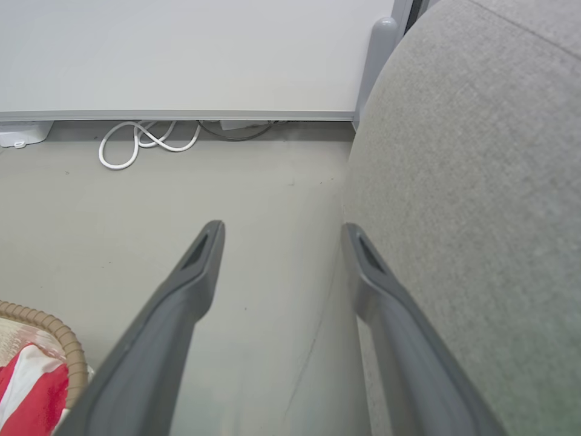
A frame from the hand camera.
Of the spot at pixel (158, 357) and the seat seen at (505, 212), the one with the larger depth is the seat seen at (505, 212).
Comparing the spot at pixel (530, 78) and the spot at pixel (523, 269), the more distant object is the spot at pixel (530, 78).
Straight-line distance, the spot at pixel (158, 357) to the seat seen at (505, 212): 12cm.
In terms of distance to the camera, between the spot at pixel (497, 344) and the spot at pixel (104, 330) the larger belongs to the spot at pixel (104, 330).
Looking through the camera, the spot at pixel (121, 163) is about 57cm away.
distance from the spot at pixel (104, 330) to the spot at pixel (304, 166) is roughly 42cm
